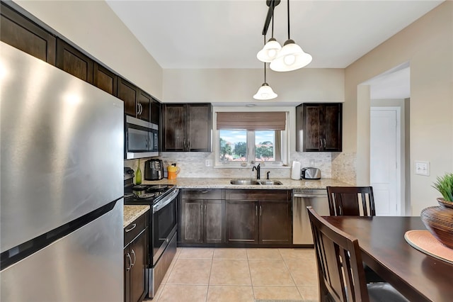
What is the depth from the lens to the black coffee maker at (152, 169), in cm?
301.4
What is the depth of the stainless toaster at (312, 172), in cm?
318.0
